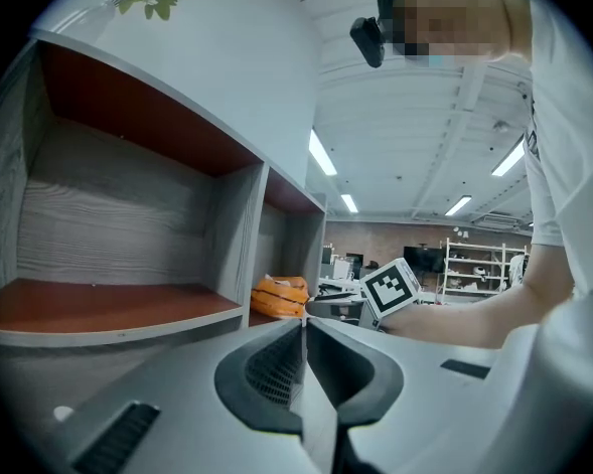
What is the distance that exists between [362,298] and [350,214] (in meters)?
4.813

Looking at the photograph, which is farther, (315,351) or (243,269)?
(243,269)

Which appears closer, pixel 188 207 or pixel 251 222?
pixel 251 222

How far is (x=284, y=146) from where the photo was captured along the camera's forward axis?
1.496ft

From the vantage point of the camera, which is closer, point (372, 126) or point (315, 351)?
point (315, 351)

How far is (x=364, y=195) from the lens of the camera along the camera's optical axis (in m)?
3.873

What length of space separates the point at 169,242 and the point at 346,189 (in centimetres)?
405.6

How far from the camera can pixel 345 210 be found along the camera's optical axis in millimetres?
4689

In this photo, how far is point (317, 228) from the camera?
1.423ft

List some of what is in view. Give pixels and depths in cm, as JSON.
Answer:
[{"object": "pack", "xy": [277, 296], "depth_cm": 30.6}]

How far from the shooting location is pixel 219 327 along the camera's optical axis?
208 mm

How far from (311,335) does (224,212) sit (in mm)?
222

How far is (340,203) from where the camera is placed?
4427mm

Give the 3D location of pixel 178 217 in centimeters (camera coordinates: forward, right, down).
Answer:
(22.3, -19.9, -3.3)

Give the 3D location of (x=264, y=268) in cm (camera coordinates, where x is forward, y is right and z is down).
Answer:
(41.4, -9.0, 8.7)

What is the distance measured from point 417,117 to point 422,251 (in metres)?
3.795

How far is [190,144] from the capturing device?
0.556 feet

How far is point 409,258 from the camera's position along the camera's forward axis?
3.835 meters
